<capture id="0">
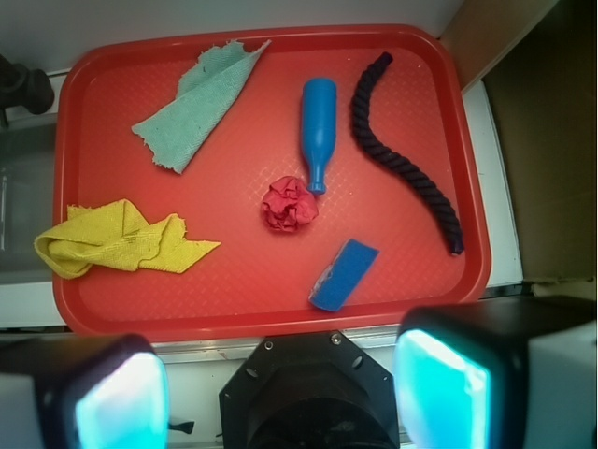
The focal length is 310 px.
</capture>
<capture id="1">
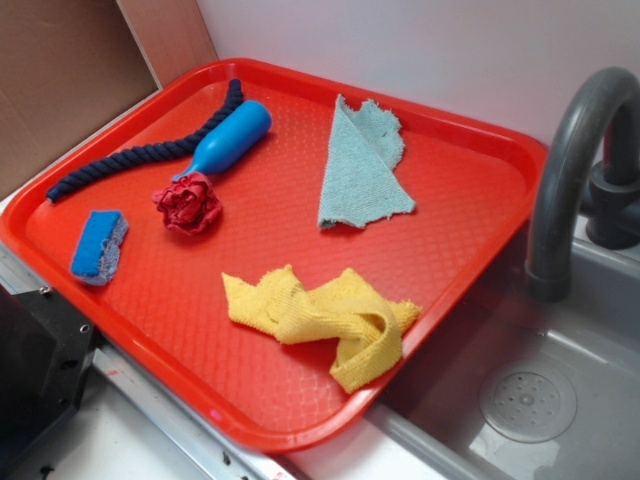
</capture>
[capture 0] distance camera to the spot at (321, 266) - 28.5 cm
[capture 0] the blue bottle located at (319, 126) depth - 27.2 cm
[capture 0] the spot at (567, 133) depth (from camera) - 22.3 cm
